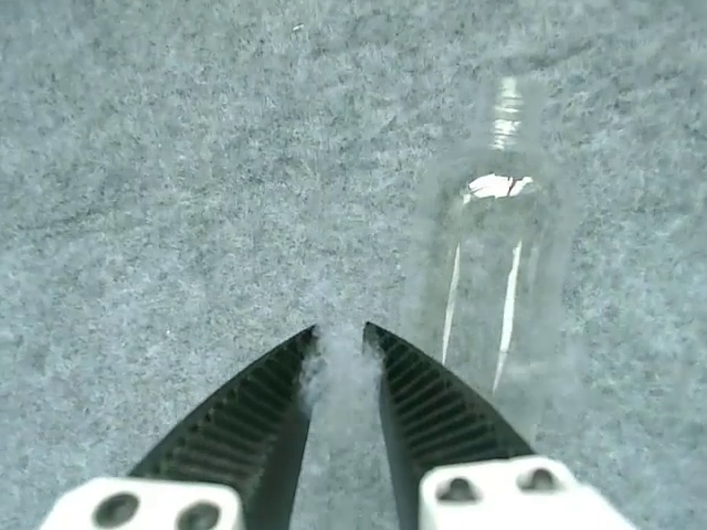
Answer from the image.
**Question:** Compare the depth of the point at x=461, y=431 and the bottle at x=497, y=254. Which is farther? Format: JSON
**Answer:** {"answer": "bottle at x=497, y=254"}

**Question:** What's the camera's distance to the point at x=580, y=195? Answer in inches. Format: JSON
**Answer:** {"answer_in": 6.0}

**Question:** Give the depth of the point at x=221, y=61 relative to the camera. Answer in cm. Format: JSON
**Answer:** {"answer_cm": 16.6}

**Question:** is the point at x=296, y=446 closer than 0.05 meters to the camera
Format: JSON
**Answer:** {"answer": false}

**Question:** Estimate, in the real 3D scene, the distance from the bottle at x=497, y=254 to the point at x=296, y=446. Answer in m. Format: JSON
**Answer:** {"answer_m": 0.088}

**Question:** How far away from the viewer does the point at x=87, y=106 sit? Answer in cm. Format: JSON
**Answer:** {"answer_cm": 17.6}

